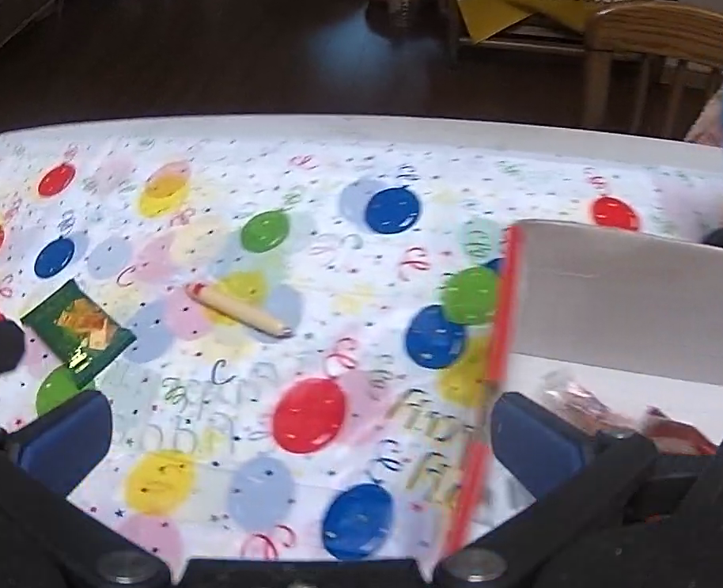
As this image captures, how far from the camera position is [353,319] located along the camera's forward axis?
1.265ft

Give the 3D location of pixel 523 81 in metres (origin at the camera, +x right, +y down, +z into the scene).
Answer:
(0.563, -0.711, 1.869)

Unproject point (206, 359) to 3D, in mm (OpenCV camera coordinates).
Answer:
(-100, 43, 371)

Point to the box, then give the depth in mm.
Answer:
(713, 306), 286 mm

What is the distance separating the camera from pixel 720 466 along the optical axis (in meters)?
0.078

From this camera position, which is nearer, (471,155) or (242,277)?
(242,277)

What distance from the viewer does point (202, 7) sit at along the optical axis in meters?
2.485

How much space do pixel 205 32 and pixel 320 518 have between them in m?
2.422

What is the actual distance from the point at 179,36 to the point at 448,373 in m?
2.399

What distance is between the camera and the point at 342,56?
206.2 centimetres

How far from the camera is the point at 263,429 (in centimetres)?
33.8

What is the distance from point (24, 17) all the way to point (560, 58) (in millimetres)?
2426

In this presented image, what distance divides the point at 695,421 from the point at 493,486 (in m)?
0.148

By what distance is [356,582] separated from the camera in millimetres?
57

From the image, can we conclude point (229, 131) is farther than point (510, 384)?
Yes

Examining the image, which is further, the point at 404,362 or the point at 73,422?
the point at 404,362

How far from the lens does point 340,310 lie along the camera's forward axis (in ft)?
1.281

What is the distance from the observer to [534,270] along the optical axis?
30.3cm
